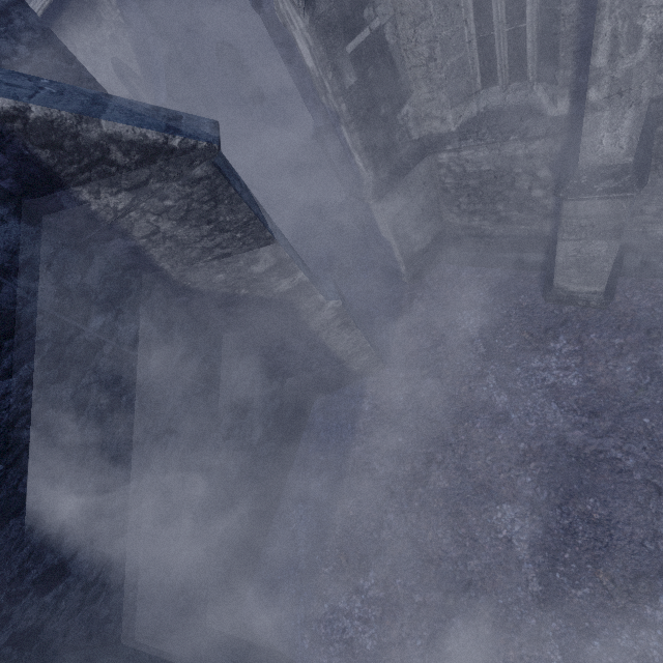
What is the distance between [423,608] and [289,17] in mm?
7731

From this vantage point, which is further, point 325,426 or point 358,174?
point 325,426

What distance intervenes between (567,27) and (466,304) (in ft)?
13.1

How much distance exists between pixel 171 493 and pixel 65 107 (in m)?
4.23

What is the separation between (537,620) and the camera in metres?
3.91

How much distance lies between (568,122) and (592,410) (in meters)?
3.95

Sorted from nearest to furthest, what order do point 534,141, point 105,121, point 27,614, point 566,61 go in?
point 105,121 → point 27,614 → point 566,61 → point 534,141

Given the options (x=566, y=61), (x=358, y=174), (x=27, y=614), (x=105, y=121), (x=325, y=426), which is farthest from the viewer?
(x=325, y=426)

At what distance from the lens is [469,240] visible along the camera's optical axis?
6801 mm

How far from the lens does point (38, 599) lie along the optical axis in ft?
10.5

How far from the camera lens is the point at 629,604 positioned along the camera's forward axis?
3658mm

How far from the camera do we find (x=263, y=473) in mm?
5746

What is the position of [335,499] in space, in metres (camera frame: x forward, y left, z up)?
(5.70, -0.06, -2.89)

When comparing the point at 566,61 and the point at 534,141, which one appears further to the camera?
the point at 534,141

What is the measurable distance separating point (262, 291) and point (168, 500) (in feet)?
9.74

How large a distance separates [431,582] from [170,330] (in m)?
4.85

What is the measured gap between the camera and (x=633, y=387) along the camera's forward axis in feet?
15.1

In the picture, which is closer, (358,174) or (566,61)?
(566,61)

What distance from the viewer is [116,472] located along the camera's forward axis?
12.3 ft

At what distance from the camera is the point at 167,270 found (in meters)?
3.88

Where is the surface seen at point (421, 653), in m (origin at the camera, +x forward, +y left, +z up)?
(4.22, -1.14, -4.09)

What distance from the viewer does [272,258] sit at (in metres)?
4.03

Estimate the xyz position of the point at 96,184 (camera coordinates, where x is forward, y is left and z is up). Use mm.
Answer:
(2990, 2117, 1322)
